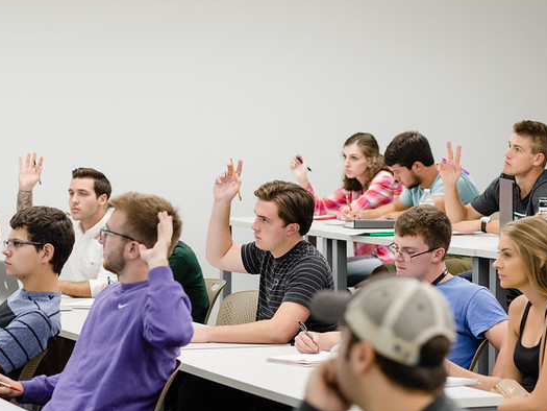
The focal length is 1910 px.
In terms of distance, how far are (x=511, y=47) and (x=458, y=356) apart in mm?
9947

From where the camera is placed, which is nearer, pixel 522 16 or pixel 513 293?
pixel 513 293

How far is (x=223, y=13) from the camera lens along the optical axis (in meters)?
14.5

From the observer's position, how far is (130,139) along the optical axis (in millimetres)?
14166

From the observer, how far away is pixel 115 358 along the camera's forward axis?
494 centimetres

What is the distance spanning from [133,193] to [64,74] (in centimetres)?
847

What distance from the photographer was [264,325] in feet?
21.4

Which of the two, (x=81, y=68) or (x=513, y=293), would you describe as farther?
(x=81, y=68)

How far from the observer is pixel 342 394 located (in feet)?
8.38

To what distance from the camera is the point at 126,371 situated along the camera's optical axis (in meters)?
4.95

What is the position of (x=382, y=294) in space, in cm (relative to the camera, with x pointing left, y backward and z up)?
(-14, -243, -11)

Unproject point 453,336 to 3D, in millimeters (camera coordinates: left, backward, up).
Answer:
(-232, -2462, -168)

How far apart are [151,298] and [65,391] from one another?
443 millimetres

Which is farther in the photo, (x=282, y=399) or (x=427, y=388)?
(x=282, y=399)

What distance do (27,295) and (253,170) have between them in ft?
29.2

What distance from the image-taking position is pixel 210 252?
8342 mm

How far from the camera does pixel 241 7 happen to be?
14.6m

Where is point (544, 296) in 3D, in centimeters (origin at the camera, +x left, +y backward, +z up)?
(-78, -550, -26)

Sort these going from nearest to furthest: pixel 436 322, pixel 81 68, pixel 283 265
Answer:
pixel 436 322
pixel 283 265
pixel 81 68

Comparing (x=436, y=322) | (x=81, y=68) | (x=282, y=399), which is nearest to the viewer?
(x=436, y=322)

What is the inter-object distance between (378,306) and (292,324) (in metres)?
4.06

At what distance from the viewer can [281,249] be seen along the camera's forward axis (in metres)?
6.86

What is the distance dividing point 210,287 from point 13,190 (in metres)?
5.00
